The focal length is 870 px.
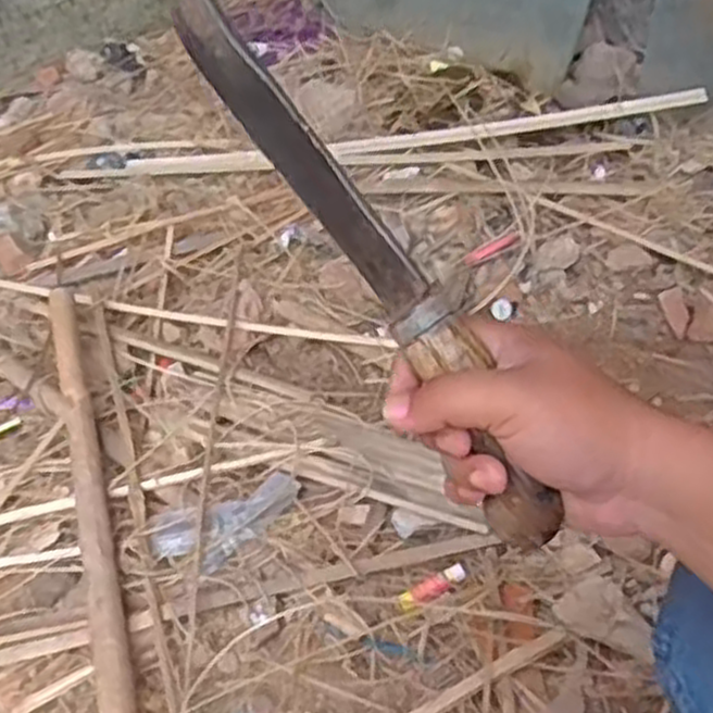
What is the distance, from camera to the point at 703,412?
3.333ft

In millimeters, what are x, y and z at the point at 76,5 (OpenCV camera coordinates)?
(-516, -646, 1601)

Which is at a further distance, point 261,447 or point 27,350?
point 27,350

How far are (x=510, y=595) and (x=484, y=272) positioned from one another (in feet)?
1.599

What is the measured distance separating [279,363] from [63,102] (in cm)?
75.1

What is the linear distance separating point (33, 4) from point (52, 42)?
0.074 meters

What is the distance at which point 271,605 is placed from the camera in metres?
0.908

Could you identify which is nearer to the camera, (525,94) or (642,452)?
(642,452)

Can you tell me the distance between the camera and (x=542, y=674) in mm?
853

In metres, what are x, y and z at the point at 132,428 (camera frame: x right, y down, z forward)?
(-0.280, 0.090, 1.085)

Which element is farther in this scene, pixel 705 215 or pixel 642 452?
pixel 705 215

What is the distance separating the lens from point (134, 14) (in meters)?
1.659

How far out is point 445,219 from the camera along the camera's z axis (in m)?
1.257

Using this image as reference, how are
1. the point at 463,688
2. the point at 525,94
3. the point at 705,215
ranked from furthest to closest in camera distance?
the point at 525,94 > the point at 705,215 > the point at 463,688

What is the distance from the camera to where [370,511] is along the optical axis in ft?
3.189

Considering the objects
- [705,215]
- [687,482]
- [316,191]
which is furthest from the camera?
[705,215]

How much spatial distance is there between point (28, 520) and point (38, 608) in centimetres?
10.5

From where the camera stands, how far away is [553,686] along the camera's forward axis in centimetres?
83.8

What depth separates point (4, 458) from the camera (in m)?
1.058

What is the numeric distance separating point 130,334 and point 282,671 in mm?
517

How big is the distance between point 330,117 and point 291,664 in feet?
2.913

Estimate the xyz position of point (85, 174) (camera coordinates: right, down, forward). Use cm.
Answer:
(-44.1, -29.6, 141.5)

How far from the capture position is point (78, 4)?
160.3 centimetres
